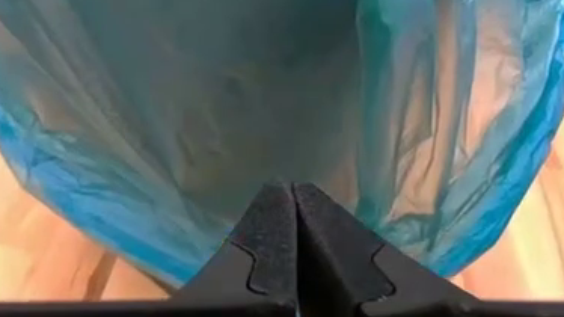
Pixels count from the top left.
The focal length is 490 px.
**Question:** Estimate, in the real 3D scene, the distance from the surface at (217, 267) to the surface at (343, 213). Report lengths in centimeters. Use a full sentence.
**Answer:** A straight line from the surface at (217, 267) to the surface at (343, 213) would be 3cm long.

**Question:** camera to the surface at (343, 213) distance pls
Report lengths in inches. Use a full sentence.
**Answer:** From the viewpoint of this photo, the surface at (343, 213) is 3in away.

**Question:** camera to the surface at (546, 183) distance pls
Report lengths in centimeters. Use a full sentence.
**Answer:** The range from the camera to the surface at (546, 183) is 41cm.

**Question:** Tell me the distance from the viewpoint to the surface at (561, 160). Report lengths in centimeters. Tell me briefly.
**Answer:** The depth of the surface at (561, 160) is 43cm.

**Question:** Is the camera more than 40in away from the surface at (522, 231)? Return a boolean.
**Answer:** False

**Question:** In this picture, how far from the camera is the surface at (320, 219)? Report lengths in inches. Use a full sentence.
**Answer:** Seen from the camera, the surface at (320, 219) lies at a depth of 3in.

